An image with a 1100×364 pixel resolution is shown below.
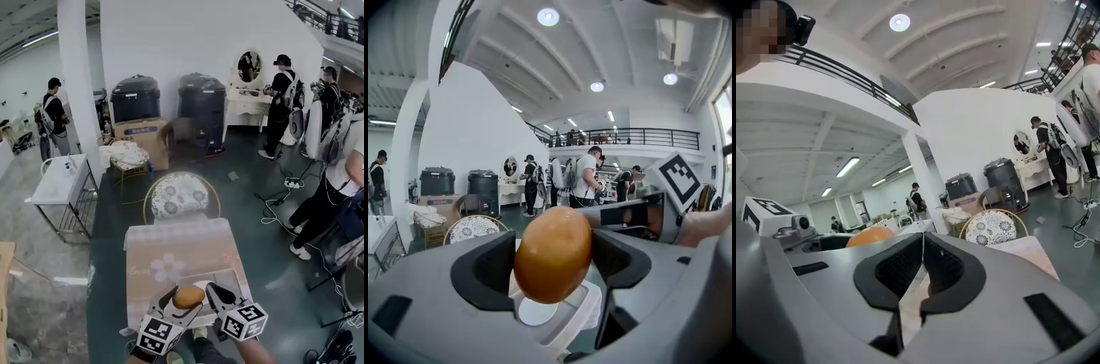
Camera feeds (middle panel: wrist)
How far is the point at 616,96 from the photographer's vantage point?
12.892 ft

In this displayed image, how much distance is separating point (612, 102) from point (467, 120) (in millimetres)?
6042

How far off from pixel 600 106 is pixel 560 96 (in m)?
2.321

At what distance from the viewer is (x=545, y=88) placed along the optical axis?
4.707m

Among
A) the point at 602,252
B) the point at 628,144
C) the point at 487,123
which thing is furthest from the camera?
the point at 628,144

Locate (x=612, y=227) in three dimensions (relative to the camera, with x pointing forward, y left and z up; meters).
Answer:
(0.111, -0.073, -0.055)

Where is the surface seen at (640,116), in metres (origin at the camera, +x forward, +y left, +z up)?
(3.645, -4.260, 3.112)

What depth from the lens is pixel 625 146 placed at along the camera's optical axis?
4065 millimetres

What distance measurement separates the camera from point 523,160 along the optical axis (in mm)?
3439

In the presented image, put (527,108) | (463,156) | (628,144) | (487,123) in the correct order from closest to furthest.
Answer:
1. (463,156)
2. (487,123)
3. (628,144)
4. (527,108)

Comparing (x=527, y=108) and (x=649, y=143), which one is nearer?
(x=649, y=143)

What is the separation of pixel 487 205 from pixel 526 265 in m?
2.177

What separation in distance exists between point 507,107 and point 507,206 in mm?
2984

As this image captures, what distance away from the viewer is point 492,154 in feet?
8.491

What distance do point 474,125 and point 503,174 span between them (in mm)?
1484

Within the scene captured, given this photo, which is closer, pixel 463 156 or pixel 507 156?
pixel 463 156

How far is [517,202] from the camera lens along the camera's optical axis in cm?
348.2

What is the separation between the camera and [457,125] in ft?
5.861

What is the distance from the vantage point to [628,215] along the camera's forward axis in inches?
4.26

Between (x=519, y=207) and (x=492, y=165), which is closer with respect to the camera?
(x=492, y=165)

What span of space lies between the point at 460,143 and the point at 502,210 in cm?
204.0

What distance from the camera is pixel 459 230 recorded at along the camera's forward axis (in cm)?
64.0

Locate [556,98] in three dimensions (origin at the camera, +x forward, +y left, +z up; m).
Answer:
(5.404, -0.335, 4.959)
